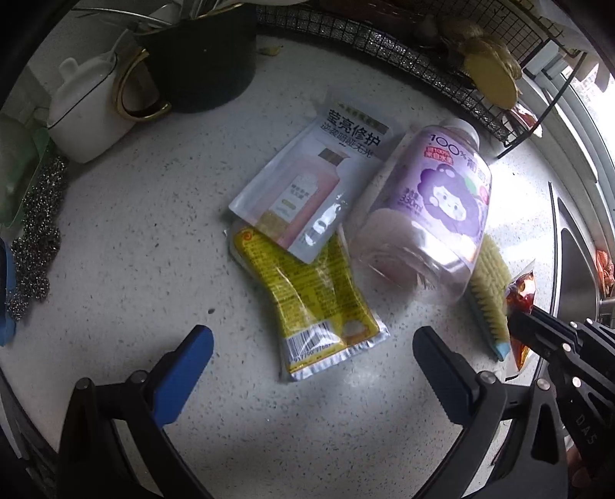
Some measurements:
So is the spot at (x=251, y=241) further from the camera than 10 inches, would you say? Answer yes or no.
no

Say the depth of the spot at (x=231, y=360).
4.6 inches.

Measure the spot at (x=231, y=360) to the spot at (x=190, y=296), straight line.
Somewhere around 1.7 inches.

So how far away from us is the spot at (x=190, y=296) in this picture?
4.6 inches from the camera.

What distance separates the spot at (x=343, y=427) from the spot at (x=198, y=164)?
Roughly 7.5 inches.

